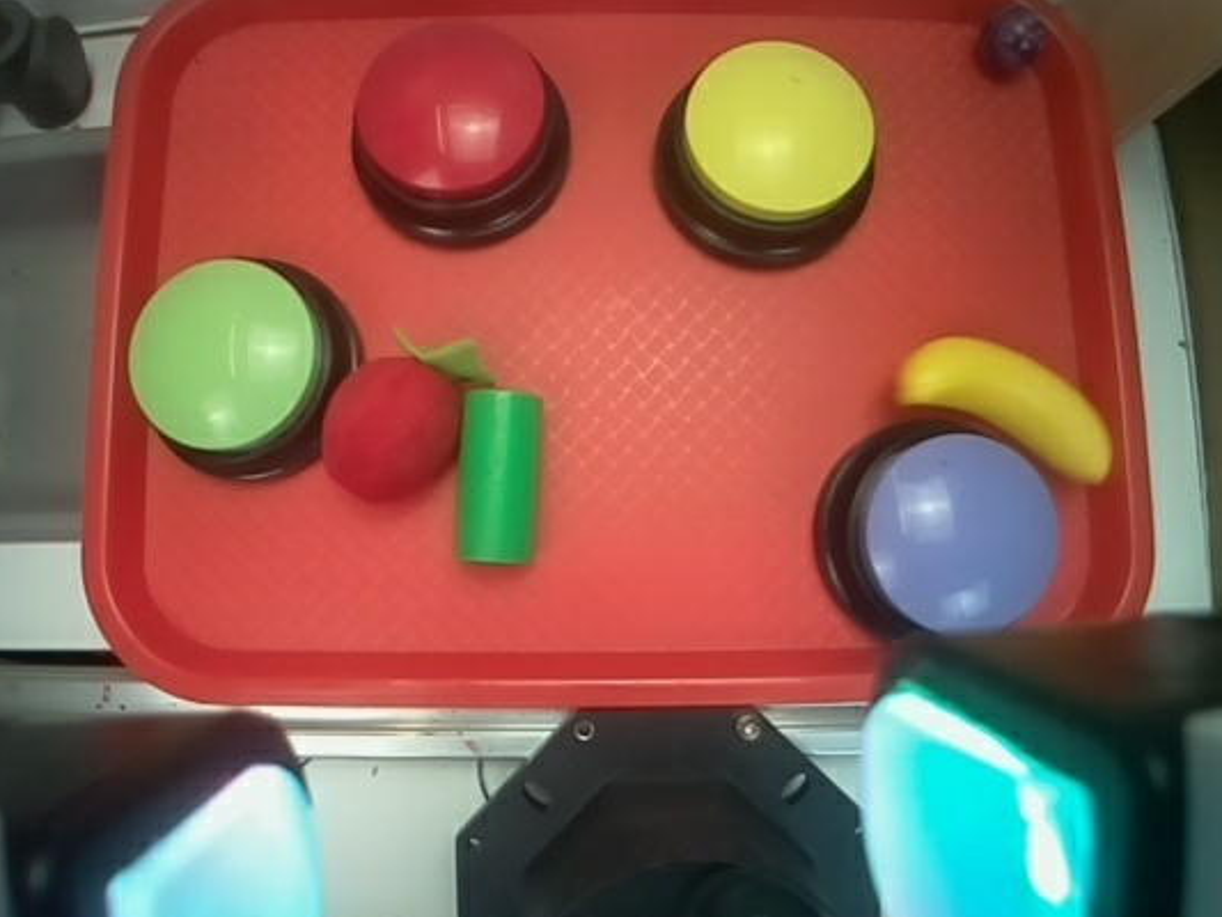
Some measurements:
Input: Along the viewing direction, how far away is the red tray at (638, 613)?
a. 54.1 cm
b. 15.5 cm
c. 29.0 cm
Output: c. 29.0 cm
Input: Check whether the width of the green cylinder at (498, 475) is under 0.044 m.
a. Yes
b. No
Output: a. Yes
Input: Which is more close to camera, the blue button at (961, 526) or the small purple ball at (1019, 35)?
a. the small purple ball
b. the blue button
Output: b. the blue button
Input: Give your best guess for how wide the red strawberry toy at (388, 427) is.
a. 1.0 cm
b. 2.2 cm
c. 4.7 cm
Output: c. 4.7 cm
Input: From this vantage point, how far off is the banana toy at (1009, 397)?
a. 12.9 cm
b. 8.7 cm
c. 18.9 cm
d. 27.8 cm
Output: d. 27.8 cm
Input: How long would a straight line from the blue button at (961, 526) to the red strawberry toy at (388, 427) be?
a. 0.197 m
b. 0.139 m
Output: a. 0.197 m
